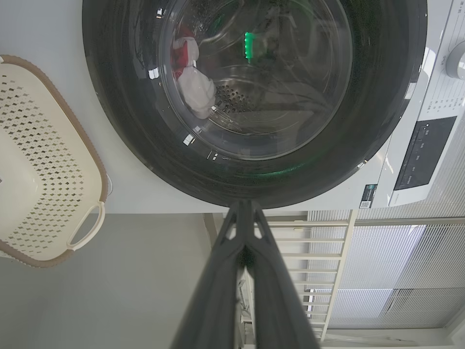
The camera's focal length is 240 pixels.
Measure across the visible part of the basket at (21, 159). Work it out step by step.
Actual span ≈ 28.5 cm
Endpoints: (21, 58), (21, 261)
Span in the image = 261 - 58 = 203 px
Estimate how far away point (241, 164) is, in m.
0.431
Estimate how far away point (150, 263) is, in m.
0.889
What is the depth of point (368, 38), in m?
0.311
